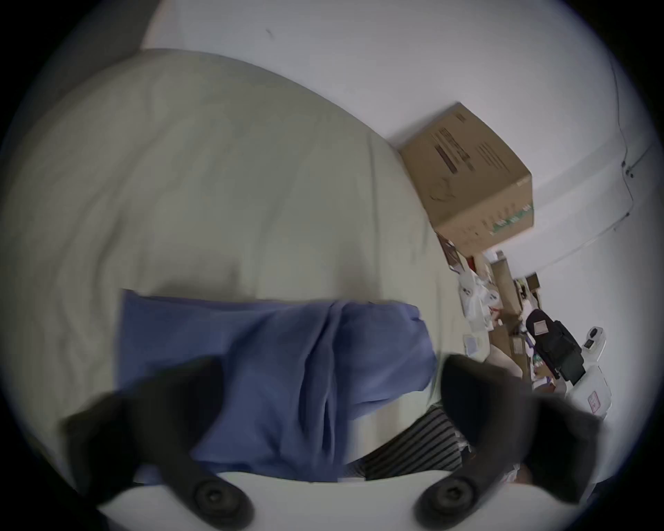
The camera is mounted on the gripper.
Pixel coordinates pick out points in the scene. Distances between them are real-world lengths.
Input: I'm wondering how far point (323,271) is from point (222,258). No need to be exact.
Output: 14 cm
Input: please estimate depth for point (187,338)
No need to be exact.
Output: 12 cm
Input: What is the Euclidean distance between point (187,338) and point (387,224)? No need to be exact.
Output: 45 cm
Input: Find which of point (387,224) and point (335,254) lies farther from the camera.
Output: point (387,224)
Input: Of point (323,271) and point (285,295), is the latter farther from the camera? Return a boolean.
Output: false
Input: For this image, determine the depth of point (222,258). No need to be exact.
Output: 20 cm
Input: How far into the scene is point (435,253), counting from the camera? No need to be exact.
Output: 63 cm
